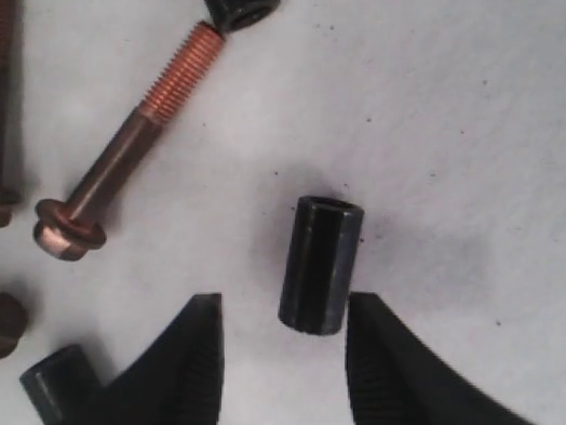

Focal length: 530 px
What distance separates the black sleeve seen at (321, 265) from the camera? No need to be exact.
Roughly 132mm

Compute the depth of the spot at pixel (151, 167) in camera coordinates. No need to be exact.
Roughly 147mm

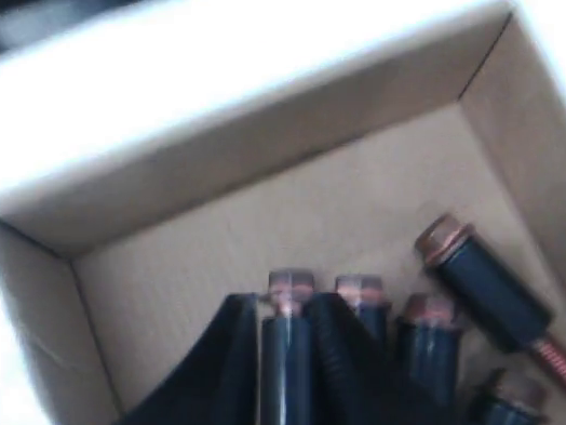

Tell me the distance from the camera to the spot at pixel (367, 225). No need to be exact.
Roughly 175mm

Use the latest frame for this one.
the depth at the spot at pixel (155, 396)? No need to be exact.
Roughly 78mm

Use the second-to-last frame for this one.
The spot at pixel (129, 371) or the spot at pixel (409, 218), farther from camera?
The spot at pixel (409, 218)

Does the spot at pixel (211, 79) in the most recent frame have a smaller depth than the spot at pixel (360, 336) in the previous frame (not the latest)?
No

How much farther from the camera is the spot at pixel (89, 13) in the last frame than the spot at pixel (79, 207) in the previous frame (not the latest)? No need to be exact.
47mm

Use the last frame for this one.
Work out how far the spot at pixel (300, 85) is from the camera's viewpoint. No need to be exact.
Roughly 136mm

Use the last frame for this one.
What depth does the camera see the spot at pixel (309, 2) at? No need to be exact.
Roughly 138mm

